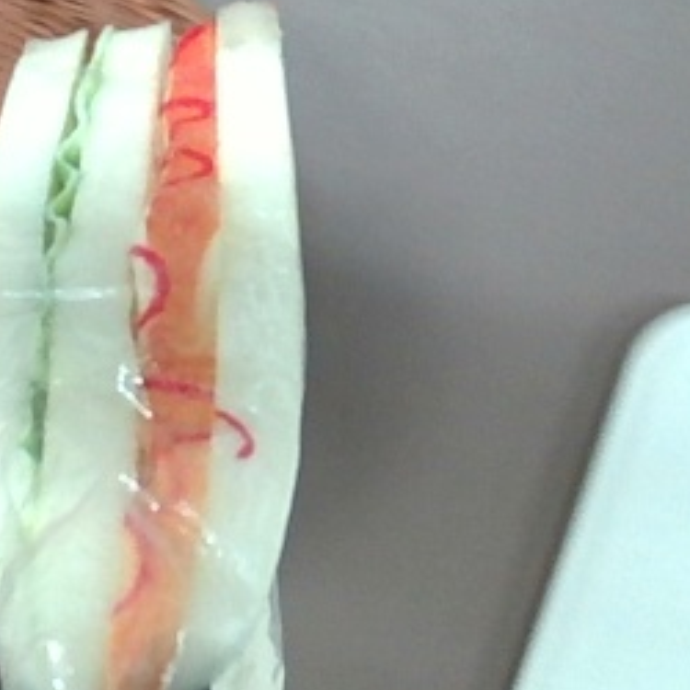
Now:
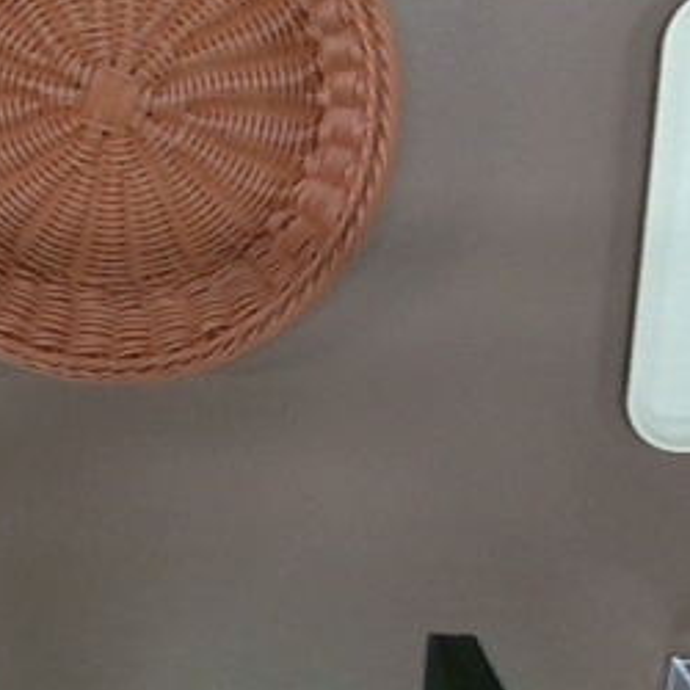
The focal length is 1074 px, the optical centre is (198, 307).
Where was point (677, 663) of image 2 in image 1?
out of view
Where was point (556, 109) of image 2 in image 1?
[482, 399]
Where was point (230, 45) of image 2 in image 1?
hidden
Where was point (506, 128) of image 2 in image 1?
[416, 406]
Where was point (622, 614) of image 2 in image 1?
out of view
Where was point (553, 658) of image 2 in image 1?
out of view
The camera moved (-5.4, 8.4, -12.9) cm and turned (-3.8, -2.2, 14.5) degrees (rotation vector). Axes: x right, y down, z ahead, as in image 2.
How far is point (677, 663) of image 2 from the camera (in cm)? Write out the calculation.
Match in image 1: out of view, so can't triangulate
Estimated depth ≈ 67.7 cm
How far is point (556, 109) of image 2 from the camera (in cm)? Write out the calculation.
Match in image 1: (482, 399)
Lens distortion: small
Without the rotation = (482, 399) rotated by (3.8, 2.2, -14.5) degrees = (531, 249)
Disparity in y = 249 - 109 = 140 px
Pixels from centre = 249 - 307 = -58 px
Depth = (focal length × move down - pixels from centre × move ahead) / disparity = (1074 × 8.4 - (-58) × (-12.9)) / 140 = (9021.6 - 748.2) / 140 = 8273.4 / 140 = 59.1 cm
